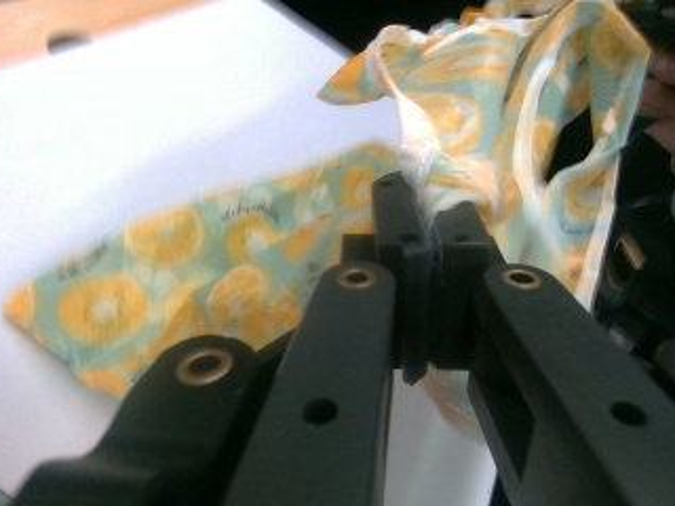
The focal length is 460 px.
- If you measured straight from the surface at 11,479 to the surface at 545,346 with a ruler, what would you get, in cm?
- They're about 27.7 cm apart.
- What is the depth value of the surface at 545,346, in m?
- 0.061 m, roughly.
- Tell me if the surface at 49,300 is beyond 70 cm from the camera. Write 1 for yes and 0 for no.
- 0
